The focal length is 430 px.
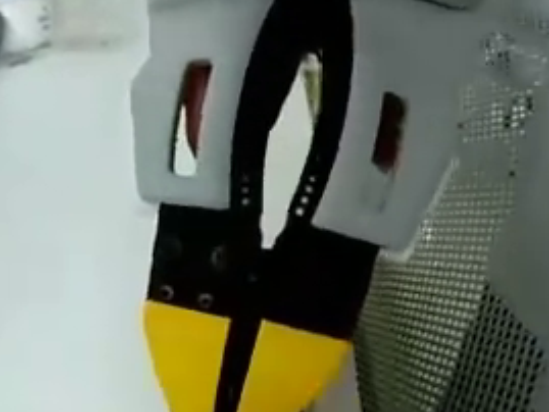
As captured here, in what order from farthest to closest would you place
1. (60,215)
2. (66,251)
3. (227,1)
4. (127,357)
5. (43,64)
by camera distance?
(43,64) → (60,215) → (66,251) → (127,357) → (227,1)

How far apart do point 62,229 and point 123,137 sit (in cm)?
11.3

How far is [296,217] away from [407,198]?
2.5 centimetres

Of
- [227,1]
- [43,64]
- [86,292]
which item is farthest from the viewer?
[43,64]

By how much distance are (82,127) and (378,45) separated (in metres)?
0.289

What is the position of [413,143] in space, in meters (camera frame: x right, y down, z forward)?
(0.031, -0.014, 0.093)

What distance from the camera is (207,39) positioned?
0.093m

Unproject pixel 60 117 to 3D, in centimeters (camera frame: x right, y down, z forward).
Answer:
(-18.4, -8.1, 33.8)

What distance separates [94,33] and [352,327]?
604 millimetres

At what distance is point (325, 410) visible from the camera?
0.137m

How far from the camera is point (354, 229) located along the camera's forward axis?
0.307 ft

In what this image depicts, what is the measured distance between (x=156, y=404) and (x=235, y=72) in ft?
0.368

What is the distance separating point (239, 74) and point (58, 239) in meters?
0.158

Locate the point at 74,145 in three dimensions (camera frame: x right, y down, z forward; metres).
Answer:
(-0.146, -0.047, 0.292)

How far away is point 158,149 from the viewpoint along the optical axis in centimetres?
9.4

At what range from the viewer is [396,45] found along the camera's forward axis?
3.59 inches

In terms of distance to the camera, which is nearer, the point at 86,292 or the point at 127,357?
the point at 127,357

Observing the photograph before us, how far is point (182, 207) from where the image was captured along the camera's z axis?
94 mm

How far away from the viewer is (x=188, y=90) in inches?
3.80

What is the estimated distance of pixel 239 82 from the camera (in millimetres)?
94

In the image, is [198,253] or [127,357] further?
[127,357]

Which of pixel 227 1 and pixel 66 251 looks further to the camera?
pixel 66 251

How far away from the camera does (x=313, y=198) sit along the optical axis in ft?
0.312
